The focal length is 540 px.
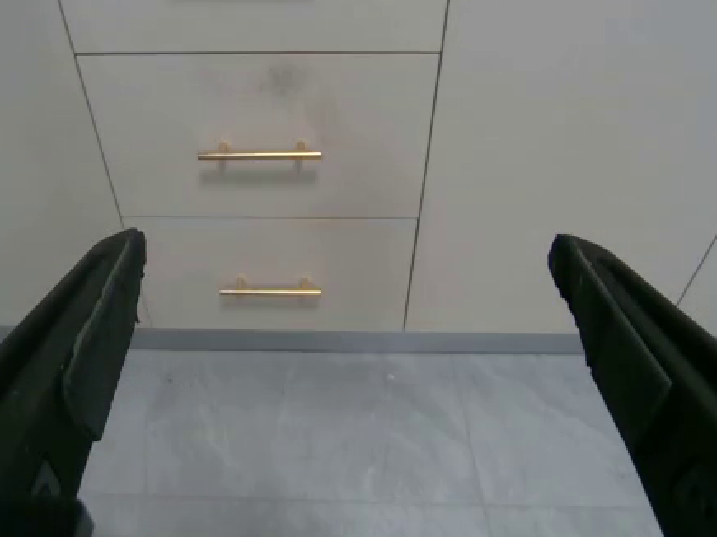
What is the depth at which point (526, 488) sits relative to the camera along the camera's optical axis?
0.780 m

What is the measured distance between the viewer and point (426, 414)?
0.839m

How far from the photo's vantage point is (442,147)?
0.674m

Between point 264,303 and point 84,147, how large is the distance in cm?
35.8

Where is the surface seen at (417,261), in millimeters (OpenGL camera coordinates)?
(85, 11, -806)

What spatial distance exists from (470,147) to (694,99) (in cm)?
26.3

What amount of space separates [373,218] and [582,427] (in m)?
0.450

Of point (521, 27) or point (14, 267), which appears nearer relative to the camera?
point (521, 27)

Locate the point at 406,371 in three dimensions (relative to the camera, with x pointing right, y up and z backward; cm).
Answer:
(7.5, -16.8, -88.7)

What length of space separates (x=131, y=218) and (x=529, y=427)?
0.657m

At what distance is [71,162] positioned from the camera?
25.30 inches

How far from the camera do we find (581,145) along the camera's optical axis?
691 mm

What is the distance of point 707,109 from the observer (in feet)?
2.211

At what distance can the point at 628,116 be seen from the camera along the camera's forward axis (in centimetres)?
66.8

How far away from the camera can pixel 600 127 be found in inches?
26.56

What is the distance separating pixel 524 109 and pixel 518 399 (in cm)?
45.0

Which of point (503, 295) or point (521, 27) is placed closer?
point (521, 27)

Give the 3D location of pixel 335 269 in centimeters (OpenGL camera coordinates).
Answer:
(-3.7, -0.2, -80.5)

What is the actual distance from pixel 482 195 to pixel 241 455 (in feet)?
1.655

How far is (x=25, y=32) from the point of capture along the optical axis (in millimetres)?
530
